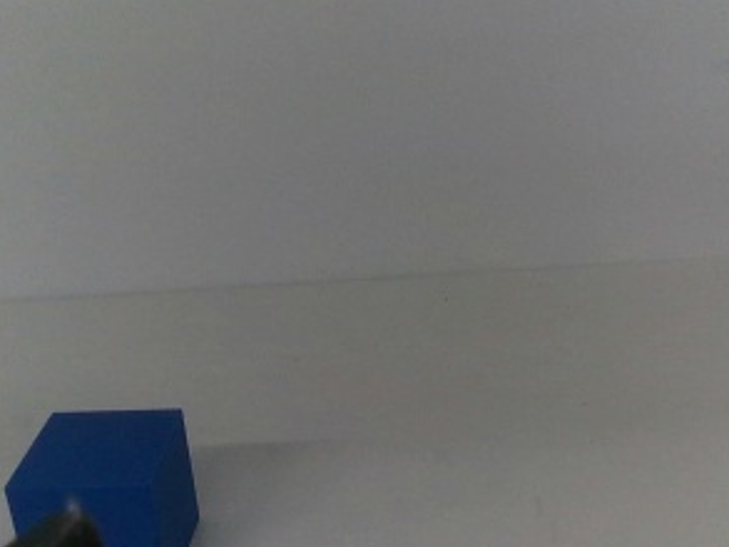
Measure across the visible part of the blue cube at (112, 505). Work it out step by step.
Real size ≈ 7.1 cm
Edge pixels: (9, 509), (198, 503)
Size in the image = √((198 − 9)² + (509 − 503)²) = 189 px
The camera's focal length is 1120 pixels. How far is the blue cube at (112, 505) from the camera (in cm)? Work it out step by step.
Distance = focal length × real size / size in the image = 1120 × 7.1 / 189 = 42.1 cm
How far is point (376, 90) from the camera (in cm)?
62.2
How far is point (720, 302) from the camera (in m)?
0.617
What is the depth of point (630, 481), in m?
0.466
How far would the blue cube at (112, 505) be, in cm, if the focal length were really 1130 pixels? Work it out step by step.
Distance = focal length × real size / size in the image = 1130 × 7.1 / 189 = 42.4 cm
